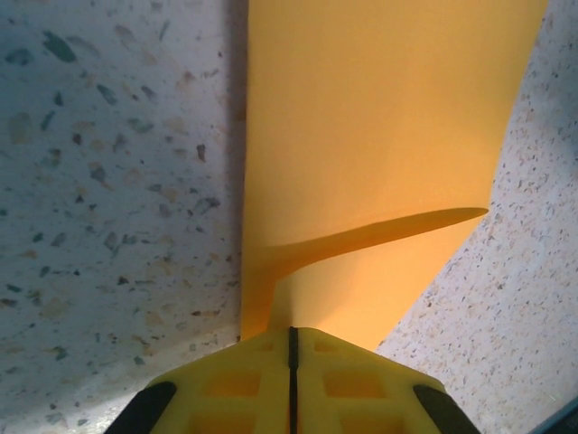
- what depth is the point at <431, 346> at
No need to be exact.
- 0.15 metres
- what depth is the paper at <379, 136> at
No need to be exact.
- 0.10 metres
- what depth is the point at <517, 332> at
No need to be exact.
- 0.19 metres
